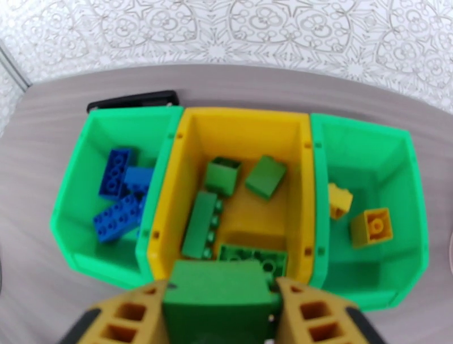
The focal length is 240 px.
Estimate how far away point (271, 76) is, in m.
0.336
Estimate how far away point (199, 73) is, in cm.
35.2
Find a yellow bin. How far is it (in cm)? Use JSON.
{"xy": [279, 223], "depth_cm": 24.1}
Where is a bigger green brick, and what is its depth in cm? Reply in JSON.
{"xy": [219, 302], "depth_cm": 6.6}
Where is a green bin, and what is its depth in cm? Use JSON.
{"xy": [146, 129], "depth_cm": 24.7}
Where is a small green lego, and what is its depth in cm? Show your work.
Position in the image: (268, 172)
Endpoints: (255, 193), (275, 161)
Size in pixels = √((275 - 255)² + (193 - 161)²) = 38 px
Actual size ≈ 4.1 cm
Distance = focal length · actual size / size in pixels = 240 · 4.1 / 38 = 25.9 cm
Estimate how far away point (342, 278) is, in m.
0.207
